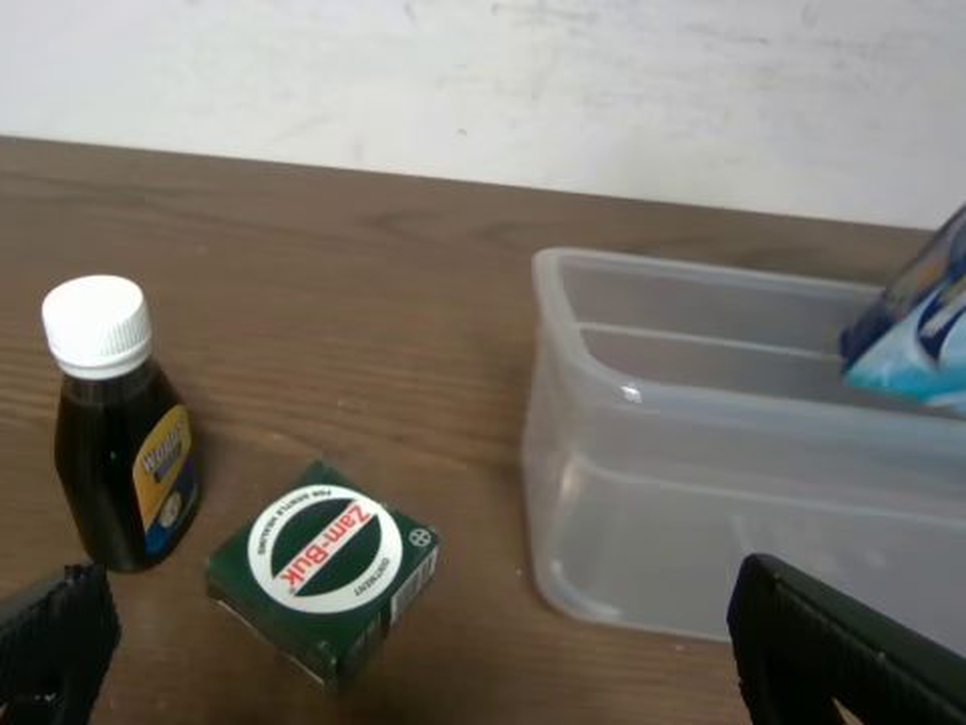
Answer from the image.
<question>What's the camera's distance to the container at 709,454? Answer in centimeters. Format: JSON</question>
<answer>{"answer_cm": 19.6}</answer>
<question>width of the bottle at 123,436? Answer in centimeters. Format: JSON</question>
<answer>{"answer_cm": 4.3}</answer>
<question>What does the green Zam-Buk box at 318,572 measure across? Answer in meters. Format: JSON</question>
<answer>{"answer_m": 0.063}</answer>
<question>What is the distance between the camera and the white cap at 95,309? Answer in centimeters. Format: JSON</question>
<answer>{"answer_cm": 20.1}</answer>
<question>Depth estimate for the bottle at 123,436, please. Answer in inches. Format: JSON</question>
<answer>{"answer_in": 8.5}</answer>
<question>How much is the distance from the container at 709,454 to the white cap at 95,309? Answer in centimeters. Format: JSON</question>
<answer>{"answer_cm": 19.2}</answer>
